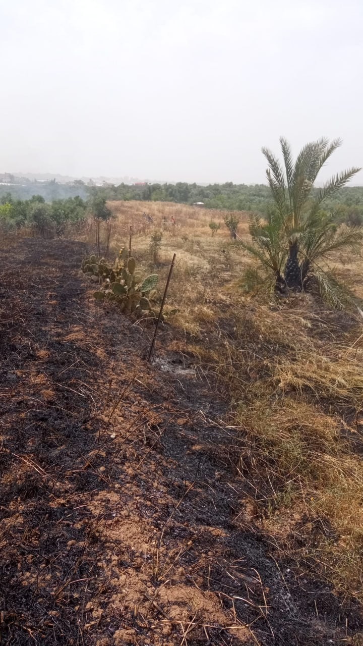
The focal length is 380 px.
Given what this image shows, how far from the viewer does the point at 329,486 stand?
2797 millimetres

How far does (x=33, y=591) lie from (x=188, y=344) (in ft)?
11.6

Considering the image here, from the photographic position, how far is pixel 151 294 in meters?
6.15

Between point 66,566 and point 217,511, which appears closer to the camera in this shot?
point 66,566

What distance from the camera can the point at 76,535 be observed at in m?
2.07

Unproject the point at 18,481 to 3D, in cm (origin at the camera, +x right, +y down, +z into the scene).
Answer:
(-101, 99, 235)

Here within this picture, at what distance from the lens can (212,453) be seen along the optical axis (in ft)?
9.93

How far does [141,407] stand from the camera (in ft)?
11.3

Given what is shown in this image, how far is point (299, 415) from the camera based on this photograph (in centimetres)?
357

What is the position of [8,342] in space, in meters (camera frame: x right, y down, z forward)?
(-1.85, 0.21, 4.04)

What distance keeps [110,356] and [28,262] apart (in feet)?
15.7

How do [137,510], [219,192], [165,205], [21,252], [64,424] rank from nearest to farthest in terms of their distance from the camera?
[137,510] < [64,424] < [21,252] < [165,205] < [219,192]

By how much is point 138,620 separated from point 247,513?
1019 mm

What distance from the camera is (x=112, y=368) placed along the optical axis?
3.99m

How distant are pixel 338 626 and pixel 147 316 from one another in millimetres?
4218

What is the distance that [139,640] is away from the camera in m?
1.65

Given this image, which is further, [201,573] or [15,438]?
[15,438]

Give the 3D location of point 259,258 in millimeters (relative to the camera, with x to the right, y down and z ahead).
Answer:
(1565, -1283, 7559)

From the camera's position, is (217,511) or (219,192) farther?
(219,192)

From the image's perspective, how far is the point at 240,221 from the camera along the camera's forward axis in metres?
17.8

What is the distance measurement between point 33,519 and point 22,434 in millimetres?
773

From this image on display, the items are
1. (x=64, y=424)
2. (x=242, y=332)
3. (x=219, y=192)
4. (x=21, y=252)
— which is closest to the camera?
(x=64, y=424)

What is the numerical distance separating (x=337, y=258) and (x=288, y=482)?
1009cm
